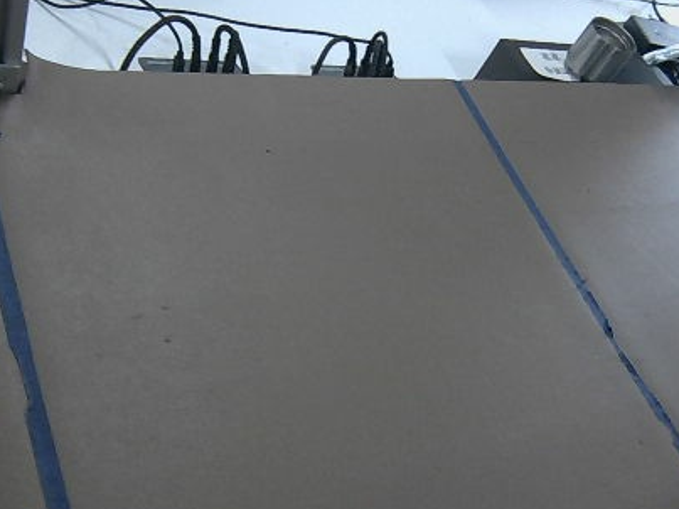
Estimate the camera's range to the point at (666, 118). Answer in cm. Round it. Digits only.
81
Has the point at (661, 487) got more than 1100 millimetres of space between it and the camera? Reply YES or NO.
NO.
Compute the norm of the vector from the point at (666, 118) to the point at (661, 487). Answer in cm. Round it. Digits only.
45
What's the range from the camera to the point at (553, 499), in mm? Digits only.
464
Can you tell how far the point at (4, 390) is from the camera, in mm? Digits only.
379
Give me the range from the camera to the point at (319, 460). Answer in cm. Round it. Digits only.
42
